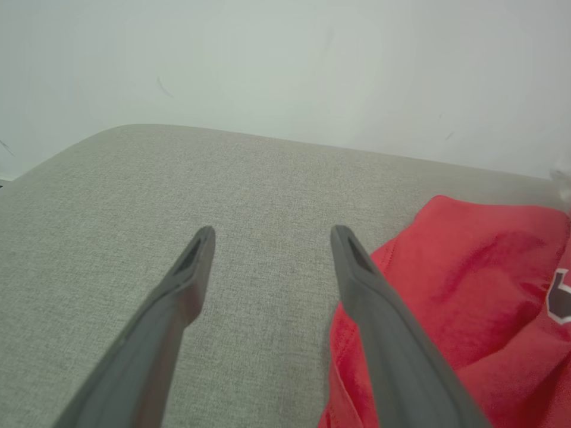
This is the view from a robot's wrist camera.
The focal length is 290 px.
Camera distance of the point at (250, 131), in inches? 24.2 inches
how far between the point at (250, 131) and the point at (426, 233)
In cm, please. 46.7 centimeters
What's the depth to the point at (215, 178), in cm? 31.1 centimeters
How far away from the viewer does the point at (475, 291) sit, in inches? 7.8 inches
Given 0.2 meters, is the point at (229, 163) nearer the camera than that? Nope
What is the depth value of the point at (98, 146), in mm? 377 millimeters
